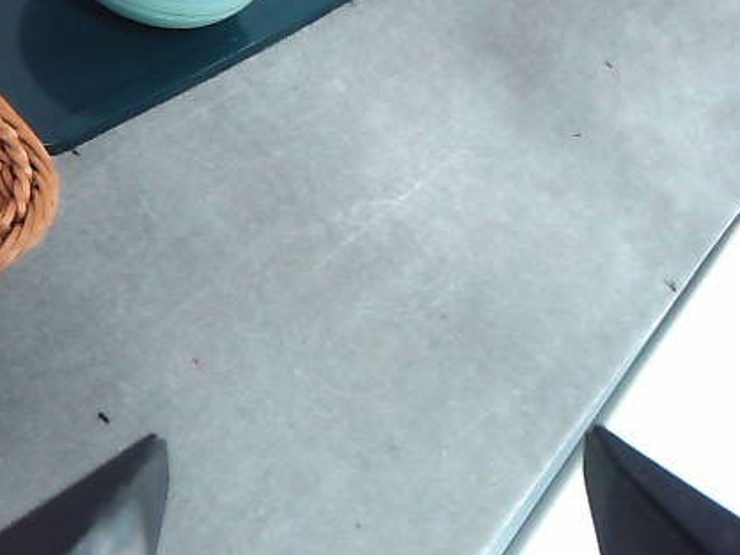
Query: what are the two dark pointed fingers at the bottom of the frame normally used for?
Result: They're gripper fingers, used for grasping and holding objects.
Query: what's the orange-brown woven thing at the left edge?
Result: looks like a wicker basket
Query: Tell me the distance from the viewpoint to the bare grey table seen at (x=384, y=242). I need it in centimeters. Answer in JSON.
Result: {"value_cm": 40.6}
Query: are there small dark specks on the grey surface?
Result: yes, a few
